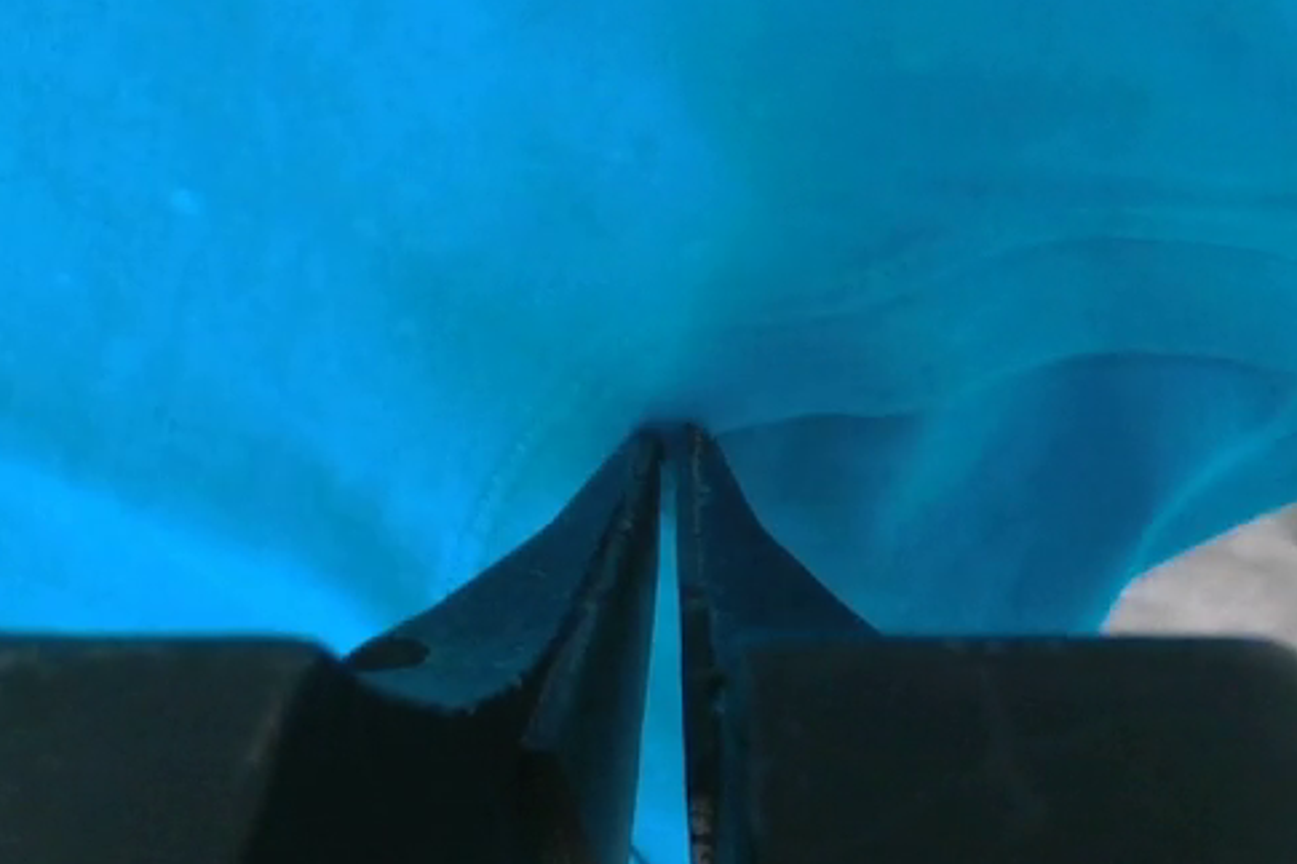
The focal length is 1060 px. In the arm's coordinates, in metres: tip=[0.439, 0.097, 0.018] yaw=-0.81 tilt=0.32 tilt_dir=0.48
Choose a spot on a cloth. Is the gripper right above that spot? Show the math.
Cloth: at (982, 102)
Going straight down, the gripper lands at: (664, 446)
Gap right in the picture: about 0.038 m
Gap up in the picture: about 0.052 m
Picture right, in the arm's axes = (cos(yaw), sin(yaw)) = (cos(-0.81), sin(-0.81)) = (0.689, -0.724)
Picture up, in the arm's axes = (-sin(yaw), cos(yaw)) = (0.724, 0.689)
Move = gap right * picture right + gap up * picture up = 0.038 * (0.689, -0.724) + 0.052 * (0.724, 0.689) = (0.064, 0.008) m
New position = tip + move = (0.439, 0.097) + (0.064, 0.008) = (0.503, 0.105) m
Distance to move = sqrt(0.064^2 + 0.008^2) = 0.064 m
Lined up (within 0.02 m)? 0.064 >= 0.02, so no
